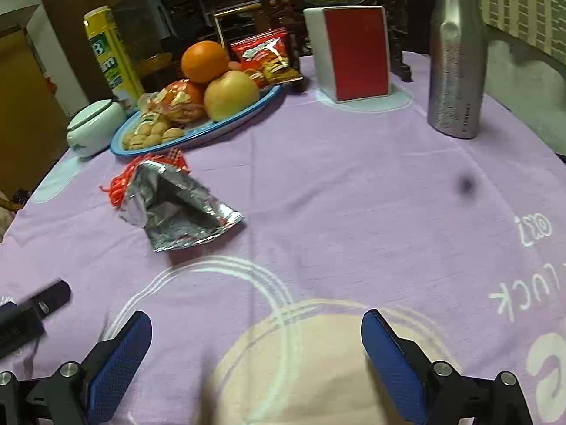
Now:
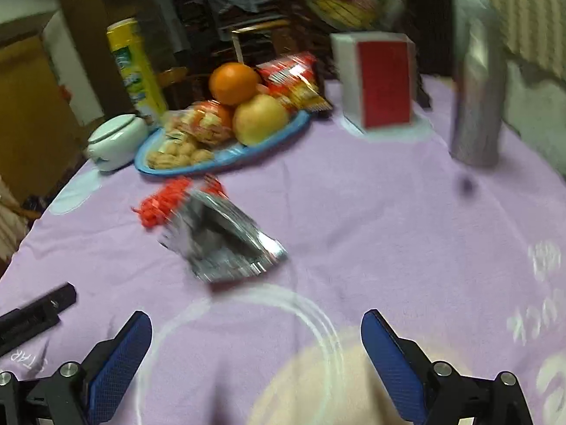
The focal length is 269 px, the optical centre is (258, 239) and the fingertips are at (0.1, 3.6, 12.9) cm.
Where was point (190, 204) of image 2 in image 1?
[145, 176]
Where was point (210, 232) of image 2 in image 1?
[171, 205]
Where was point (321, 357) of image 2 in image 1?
[277, 329]
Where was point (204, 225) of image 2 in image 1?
[164, 198]
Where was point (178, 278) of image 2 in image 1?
[142, 253]
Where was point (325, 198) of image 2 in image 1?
[292, 169]
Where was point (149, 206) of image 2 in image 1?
[118, 185]
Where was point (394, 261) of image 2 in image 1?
[362, 229]
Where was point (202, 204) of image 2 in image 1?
[157, 176]
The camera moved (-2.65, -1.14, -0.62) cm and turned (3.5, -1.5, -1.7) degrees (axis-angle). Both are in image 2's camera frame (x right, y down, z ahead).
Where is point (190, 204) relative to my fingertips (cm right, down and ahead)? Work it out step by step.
In image 1: (145, 176)
Lens distortion: too large to triangulate
Depth: about 18.5 cm
Right of the camera = (x - centre x) * depth / focal length = (190 - 258) * 18.5 / 269 = -4.7 cm
Down from the camera = (y - centre y) * depth / focal length = (204 - 239) * 18.5 / 269 = -2.4 cm
Offset = (right, down, depth) - fingertips = (-4.7, -2.4, 18.5) - (0.1, 3.6, 12.9) = (-4.8, -6.0, 5.6) cm
Would closing now pinch that exact spot? no
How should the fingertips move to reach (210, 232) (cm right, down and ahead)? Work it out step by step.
In image 1: (171, 205)
Lens distortion: too large to triangulate
Depth: about 21.5 cm
Right of the camera = (x - centre x) * depth / focal length = (210 - 258) * 21.5 / 269 = -3.8 cm
Down from the camera = (y - centre y) * depth / focal length = (232 - 239) * 21.5 / 269 = -0.6 cm
Offset = (right, down, depth) - fingertips = (-3.8, -0.6, 21.5) - (0.1, 3.6, 12.9) = (-3.9, -4.2, 8.6) cm
Would closing now pinch that exact spot? no
